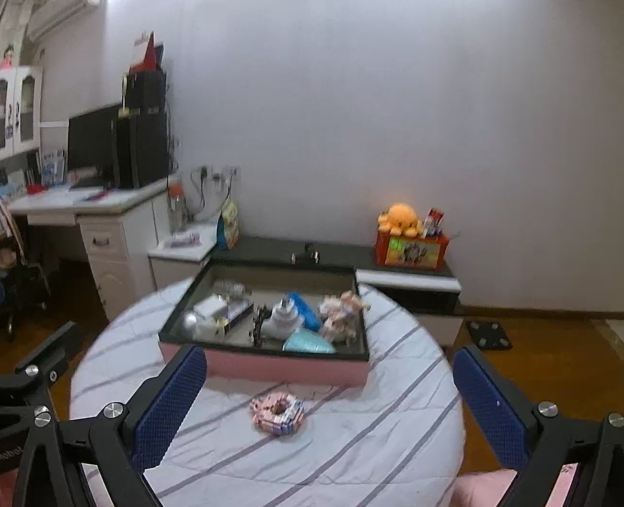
Hey, which is nearer the camera, point x=194, y=409 or point x=153, y=400?
point x=153, y=400
I want to know how far point x=524, y=213 is from the camera.
approximately 1369 mm
Quick one: how much further out is point x=513, y=115 than point x=237, y=487?
approximately 945 mm
what is distance of point x=530, y=413 to the camera
approximately 59 mm
